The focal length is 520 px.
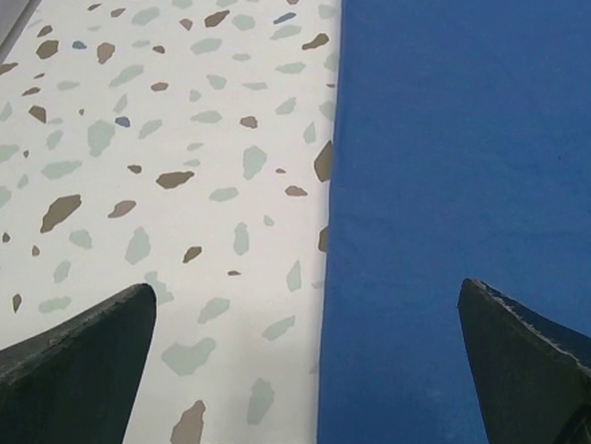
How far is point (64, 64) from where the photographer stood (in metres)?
0.338

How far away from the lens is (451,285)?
0.217m

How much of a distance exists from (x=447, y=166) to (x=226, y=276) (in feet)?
0.387

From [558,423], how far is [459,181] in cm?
17.2

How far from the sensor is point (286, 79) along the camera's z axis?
306 millimetres

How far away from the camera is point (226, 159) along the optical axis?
27.7 centimetres

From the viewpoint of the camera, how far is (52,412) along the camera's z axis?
9.8 centimetres

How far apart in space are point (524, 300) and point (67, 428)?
174mm

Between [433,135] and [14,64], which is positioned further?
[14,64]

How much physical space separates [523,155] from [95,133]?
9.09 inches

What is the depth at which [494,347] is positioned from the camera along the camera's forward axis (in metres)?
0.118

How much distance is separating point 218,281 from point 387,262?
0.076 metres

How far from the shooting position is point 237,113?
0.295 m

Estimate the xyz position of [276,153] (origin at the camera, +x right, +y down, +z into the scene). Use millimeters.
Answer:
(-10, -36, 275)

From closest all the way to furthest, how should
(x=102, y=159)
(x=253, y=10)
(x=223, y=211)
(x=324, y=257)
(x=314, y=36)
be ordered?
(x=324, y=257), (x=223, y=211), (x=102, y=159), (x=314, y=36), (x=253, y=10)

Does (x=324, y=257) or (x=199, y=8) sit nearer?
(x=324, y=257)

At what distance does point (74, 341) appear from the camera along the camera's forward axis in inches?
4.19

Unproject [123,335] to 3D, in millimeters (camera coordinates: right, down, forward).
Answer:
(-41, 27, 130)

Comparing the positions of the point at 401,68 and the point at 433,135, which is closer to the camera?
the point at 433,135

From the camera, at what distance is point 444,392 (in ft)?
0.635

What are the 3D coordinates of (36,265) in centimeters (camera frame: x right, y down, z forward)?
(-12.1, 2.0, 25.5)

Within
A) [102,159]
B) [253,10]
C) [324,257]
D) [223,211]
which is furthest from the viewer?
[253,10]

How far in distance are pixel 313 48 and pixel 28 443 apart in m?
0.274
